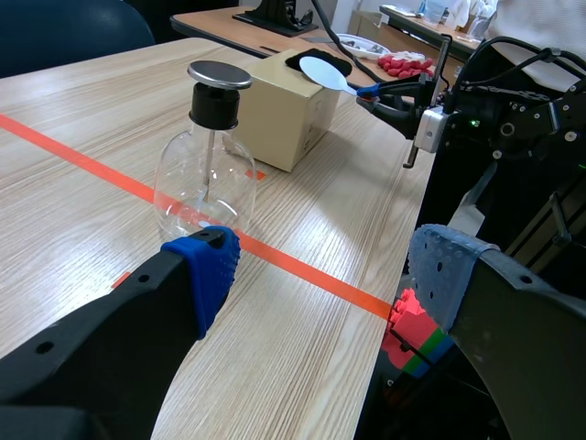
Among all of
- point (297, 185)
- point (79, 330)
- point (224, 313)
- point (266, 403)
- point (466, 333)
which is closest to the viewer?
point (79, 330)

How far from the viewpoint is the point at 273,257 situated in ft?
1.17

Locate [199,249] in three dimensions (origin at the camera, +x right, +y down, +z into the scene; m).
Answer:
(-0.028, 0.006, 0.103)

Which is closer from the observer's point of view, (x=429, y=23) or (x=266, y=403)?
(x=266, y=403)

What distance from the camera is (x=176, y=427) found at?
0.23m

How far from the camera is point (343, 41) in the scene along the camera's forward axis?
1.01 meters

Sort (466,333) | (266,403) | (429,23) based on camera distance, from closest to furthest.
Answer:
(466,333), (266,403), (429,23)

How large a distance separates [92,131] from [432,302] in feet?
1.54

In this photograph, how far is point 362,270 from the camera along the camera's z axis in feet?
1.21

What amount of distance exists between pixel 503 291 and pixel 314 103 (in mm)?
391

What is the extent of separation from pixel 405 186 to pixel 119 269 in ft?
1.26

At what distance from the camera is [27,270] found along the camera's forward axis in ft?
0.93

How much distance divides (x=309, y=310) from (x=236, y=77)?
7.89 inches

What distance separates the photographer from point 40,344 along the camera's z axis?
0.07 metres

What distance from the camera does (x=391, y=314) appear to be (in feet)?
1.08

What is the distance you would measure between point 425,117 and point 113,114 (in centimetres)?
40.5

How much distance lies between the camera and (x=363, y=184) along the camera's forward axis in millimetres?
496

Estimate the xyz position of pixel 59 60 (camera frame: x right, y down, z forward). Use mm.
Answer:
(-388, -275, 583)

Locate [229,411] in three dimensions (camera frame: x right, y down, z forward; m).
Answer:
(-0.045, 0.123, 0.241)

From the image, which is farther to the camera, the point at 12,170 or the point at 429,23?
the point at 429,23

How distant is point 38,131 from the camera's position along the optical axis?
16.61 inches

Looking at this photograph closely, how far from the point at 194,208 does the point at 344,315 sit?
0.533 feet

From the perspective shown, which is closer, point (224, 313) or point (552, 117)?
point (224, 313)
